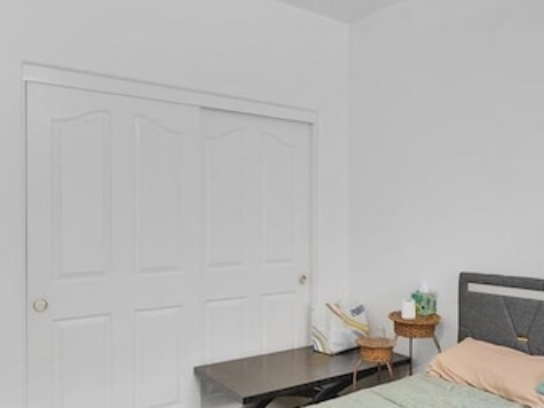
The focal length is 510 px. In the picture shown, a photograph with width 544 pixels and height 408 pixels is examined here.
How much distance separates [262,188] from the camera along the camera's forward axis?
131 inches

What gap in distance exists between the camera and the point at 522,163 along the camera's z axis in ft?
8.33

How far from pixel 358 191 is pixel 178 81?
55.5 inches

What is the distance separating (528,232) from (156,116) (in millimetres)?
2049

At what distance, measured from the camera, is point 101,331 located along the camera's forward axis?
2.67 meters

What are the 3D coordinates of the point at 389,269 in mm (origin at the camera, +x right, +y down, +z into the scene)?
(767, 426, 3278)

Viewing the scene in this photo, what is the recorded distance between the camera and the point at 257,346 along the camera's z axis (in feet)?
10.6

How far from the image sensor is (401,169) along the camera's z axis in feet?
10.5

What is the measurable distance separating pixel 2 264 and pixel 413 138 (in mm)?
2326

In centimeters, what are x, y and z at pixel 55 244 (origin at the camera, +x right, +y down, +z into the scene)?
(-106, 20, 257)

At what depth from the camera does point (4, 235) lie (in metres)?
2.41

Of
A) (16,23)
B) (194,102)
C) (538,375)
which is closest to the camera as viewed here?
(538,375)

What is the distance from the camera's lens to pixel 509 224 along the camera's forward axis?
258 centimetres

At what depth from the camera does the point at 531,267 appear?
248 cm

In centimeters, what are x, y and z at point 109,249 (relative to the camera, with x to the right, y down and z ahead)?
(-84, 24, 270)

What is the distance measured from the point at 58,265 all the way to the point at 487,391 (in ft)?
6.84

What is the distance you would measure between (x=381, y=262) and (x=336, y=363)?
738 millimetres

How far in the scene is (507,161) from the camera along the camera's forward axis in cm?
260

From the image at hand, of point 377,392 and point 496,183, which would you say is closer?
point 377,392

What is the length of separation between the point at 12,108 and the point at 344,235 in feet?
7.10

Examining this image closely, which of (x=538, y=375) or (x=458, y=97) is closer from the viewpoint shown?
(x=538, y=375)

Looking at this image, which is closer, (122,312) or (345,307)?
(122,312)

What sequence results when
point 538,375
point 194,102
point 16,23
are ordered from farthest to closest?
point 194,102, point 16,23, point 538,375
